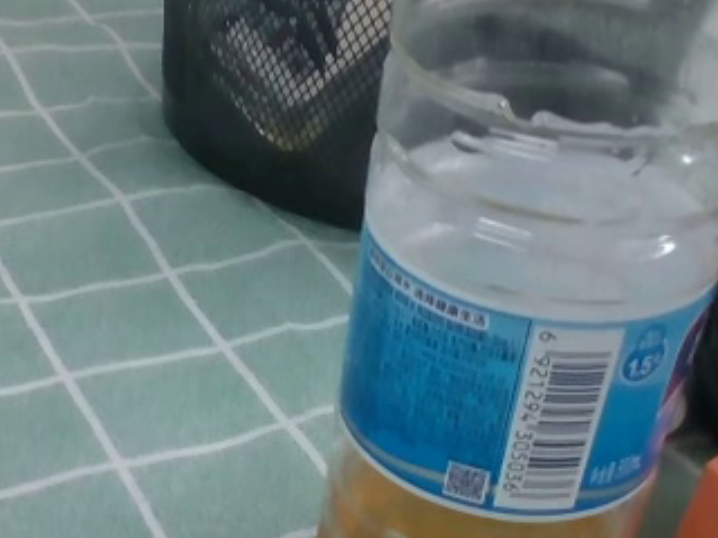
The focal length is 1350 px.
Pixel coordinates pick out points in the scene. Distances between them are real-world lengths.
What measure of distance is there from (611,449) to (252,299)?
180 millimetres

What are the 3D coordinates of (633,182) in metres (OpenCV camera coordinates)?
(0.041, -0.013, 0.214)

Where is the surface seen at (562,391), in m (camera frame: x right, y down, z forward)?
(0.033, 0.020, 0.228)

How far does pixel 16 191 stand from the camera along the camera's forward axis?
17.12 inches

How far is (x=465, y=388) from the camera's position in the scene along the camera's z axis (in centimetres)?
23.1

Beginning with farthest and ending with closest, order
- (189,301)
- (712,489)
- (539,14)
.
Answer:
(189,301)
(712,489)
(539,14)

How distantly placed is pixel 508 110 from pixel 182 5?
0.272 m

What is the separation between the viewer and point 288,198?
0.446 metres

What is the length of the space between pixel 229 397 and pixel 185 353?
0.023 m

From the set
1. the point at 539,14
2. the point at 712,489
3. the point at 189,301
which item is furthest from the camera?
the point at 189,301

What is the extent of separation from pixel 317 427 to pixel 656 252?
152 mm

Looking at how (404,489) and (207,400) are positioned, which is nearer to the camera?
(404,489)

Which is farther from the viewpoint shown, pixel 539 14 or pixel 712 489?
pixel 712 489

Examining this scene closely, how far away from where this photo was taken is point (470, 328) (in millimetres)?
225

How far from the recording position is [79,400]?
349mm

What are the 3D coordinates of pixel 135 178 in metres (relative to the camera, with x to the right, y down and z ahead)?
(-0.075, -0.031, 0.453)

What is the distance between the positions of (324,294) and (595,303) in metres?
0.193

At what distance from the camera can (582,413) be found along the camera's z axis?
232 mm

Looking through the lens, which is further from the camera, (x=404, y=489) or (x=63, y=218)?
(x=63, y=218)

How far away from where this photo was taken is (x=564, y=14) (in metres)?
0.208

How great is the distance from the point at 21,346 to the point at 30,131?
0.418 ft

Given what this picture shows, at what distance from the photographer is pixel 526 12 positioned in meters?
0.210

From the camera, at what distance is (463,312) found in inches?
8.86
